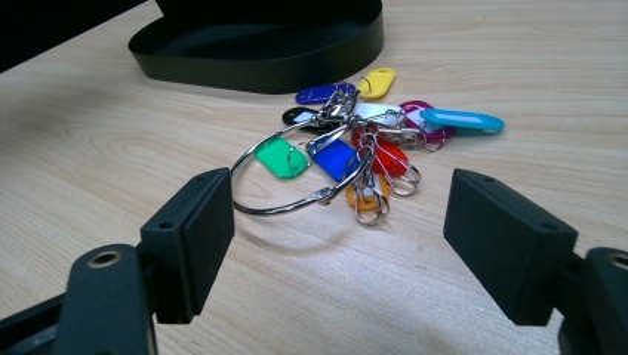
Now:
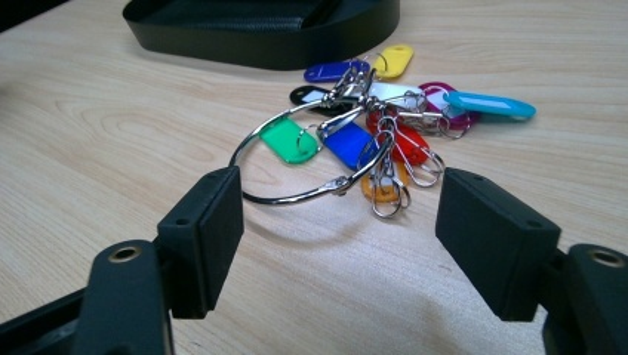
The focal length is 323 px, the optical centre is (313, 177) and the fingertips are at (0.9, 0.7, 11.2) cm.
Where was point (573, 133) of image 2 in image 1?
[539, 144]
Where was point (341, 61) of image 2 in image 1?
[329, 84]
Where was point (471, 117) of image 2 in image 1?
[446, 131]
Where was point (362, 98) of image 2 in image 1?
[346, 117]
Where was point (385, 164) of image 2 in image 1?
[367, 176]
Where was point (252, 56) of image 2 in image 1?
[248, 82]
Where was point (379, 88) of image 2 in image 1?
[364, 107]
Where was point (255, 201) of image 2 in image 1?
[249, 213]
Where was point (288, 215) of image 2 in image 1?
[279, 225]
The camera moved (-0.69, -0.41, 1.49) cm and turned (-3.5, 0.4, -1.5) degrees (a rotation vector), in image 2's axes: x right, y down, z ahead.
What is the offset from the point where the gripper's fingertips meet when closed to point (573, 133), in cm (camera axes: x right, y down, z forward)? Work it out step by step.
In image 1: (539, 144)
Lens distortion: small
Without the rotation = (539, 144) rotated by (3.5, -0.4, 1.5) degrees = (538, 130)
Disparity in x = 538 - 573 = -35 px
Pixels from centre = 538 - 313 = 225 px
Depth = (focal length · move right - pixels from centre · move ahead) / disparity = (323 · (-0.69) - 225 · 1.49) / (-35) = (-222.87 - 335.25) / (-35) = -558.12 / (-35) = 15.9 cm
Right of the camera ≈ 13.0 cm
Down from the camera ≈ -2.2 cm
From the fingertips = (right, down, depth) - fingertips = (13.0, -2.2, 15.9) - (0.9, 0.7, 11.2) = (12.1, -2.9, 4.7) cm
Would the fingertips close on that exact spot? no
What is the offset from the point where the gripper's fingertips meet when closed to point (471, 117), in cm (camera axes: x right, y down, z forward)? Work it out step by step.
In image 1: (446, 131)
Lens distortion: small
Without the rotation = (446, 131) rotated by (3.5, -0.4, 1.5) degrees = (446, 114)
Disparity in x = 446 - 471 = -25 px
Pixels from centre = 446 - 313 = 133 px
Depth = (focal length · move right - pixels from centre · move ahead) / disparity = (323 · (-0.69) - 133 · 1.49) / (-25) = (-222.87 - 198.17) / (-25) = -421.04 / (-25) = 16.8 cm
Right of the camera = (x - centre x) · depth / focal length = (471 - 313) · 16.8 / 323 = 8.2 cm
Down from the camera = (y - centre y) · depth / focal length = (117 - 177) · 16.8 / 323 = -3.1 cm
From the fingertips = (right, down, depth) - fingertips = (8.2, -3.1, 16.8) - (0.9, 0.7, 11.2) = (7.3, -3.8, 5.6) cm
Would the fingertips close on that exact spot? no
